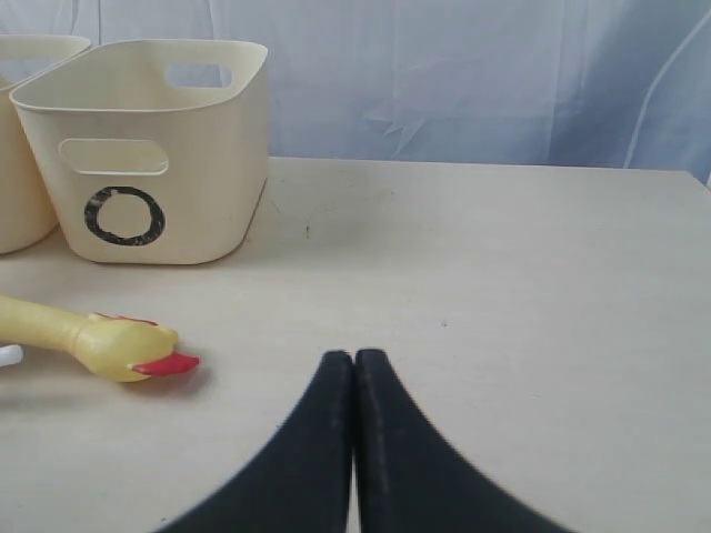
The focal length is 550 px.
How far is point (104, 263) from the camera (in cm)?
49.1
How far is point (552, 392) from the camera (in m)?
0.37
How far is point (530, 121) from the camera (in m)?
0.79
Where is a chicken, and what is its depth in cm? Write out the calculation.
Position in the image: (122, 349)
Edges: (92, 371), (102, 314)
Span in the image = sqrt((102 - 92)**2 + (371 - 314)**2) = 58 px
Actual span ~ 3.8 cm
Depth = focal length * actual span / span in the image = 550 * 3.8 / 58 = 36.0 cm
